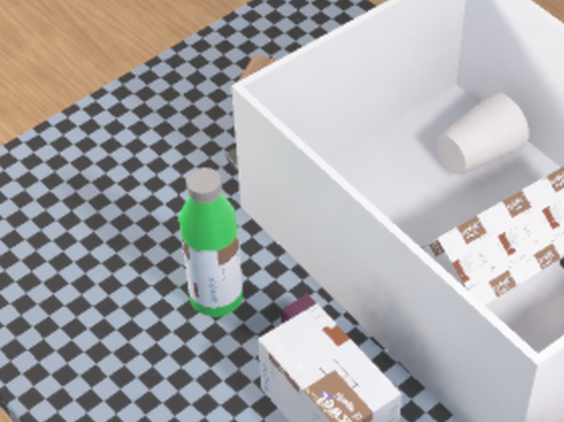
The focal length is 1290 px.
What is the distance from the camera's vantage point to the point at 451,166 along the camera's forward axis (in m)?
1.33

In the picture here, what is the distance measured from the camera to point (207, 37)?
149.7 cm

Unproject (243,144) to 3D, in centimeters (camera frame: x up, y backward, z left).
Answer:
(6.4, -124.0, 3.6)

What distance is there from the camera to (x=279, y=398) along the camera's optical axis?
1145 millimetres

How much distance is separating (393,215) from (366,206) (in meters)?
0.22

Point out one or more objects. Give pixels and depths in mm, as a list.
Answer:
- bottle (211, 245): 1153 mm
- cup (484, 134): 1304 mm
- box (330, 390): 1079 mm

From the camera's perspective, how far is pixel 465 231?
3.680 feet

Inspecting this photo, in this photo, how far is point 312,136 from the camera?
131.6 centimetres

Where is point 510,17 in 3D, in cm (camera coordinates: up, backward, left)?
(19.4, -129.4, -22.9)

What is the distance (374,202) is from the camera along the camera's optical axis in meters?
1.32

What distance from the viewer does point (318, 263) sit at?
123.4 cm

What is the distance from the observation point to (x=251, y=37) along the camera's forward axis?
1495 mm
